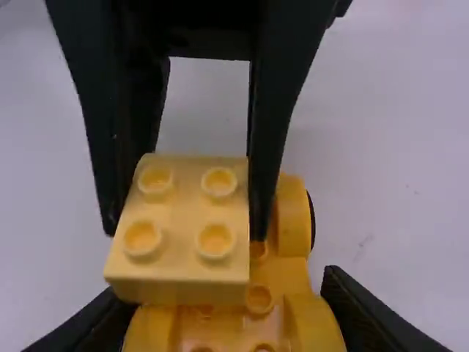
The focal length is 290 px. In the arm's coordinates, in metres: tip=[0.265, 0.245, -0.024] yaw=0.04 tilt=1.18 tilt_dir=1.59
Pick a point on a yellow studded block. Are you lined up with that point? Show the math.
Yellow studded block: pixel (179, 252)
Where the gripper would land, going straight down: (237, 284)
Error right in the image ≈ -0.014 m
Error up in the image ≈ -0.005 m, ignoring height (the point only appears above the landing spot because of the viewpoint)
Image right, in the arm's axes = (cos(yaw), sin(yaw)) = (cos(0.04), sin(0.04)) = (0.999, 0.040)
Image up, in the arm's axes = (-sin(yaw), cos(yaw)) = (-0.040, 0.999)
Move = error right * image right + error up * image up = -0.014 * (0.999, 0.040) + (-0.005) * (-0.040, 0.999) = (-0.014, -0.006) m
New position = tip + move = (0.265, 0.245) + (-0.014, -0.006) = (0.251, 0.239) m
Distance to move = sqrt((-0.014)^2 + (-0.006)^2) = 0.015 m
Lined up (within 0.02 m)? 0.015 < 0.02, so yes
